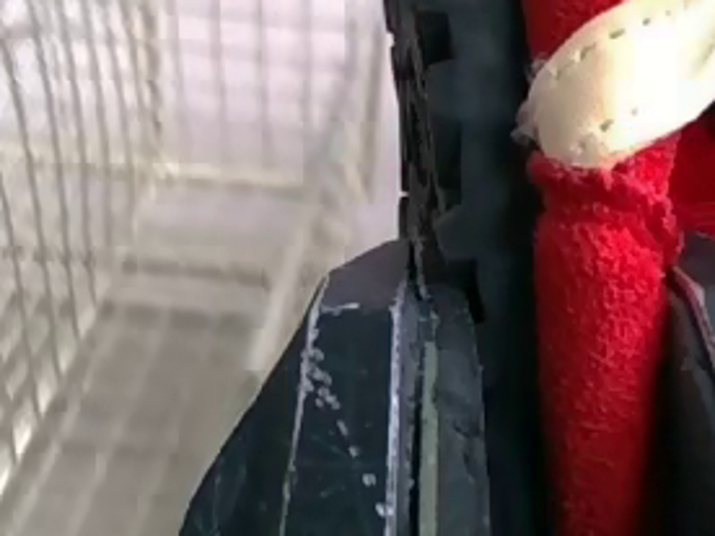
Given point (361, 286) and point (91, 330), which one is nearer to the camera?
point (361, 286)

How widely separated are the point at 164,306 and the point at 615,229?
0.268 metres

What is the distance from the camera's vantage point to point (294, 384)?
68mm

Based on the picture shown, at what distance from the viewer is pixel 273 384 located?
69mm

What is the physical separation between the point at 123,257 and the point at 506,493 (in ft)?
0.930

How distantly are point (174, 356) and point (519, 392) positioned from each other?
249mm

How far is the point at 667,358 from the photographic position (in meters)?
0.072

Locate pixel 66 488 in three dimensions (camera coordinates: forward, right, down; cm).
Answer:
(27.7, -7.5, 5.7)

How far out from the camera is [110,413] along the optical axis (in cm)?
29.8

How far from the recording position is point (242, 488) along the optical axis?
0.064m

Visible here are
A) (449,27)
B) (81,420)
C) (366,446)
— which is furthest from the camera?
(81,420)

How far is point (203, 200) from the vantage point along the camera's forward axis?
0.368 meters

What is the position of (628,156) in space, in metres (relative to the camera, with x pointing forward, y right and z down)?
(0.074, 0.020, -0.008)

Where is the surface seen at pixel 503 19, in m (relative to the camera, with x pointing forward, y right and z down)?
(0.085, 0.012, -0.021)

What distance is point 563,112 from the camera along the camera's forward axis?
7.5 centimetres

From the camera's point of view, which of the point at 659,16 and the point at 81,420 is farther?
the point at 81,420

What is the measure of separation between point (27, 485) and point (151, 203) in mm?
119

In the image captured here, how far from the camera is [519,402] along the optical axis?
7.7 centimetres

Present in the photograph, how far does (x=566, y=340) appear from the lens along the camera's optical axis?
0.236ft

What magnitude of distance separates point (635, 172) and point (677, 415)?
0.059 feet

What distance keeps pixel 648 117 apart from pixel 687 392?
0.067 ft

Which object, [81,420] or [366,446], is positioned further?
[81,420]

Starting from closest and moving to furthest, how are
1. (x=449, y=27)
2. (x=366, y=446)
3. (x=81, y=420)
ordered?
(x=366, y=446)
(x=449, y=27)
(x=81, y=420)
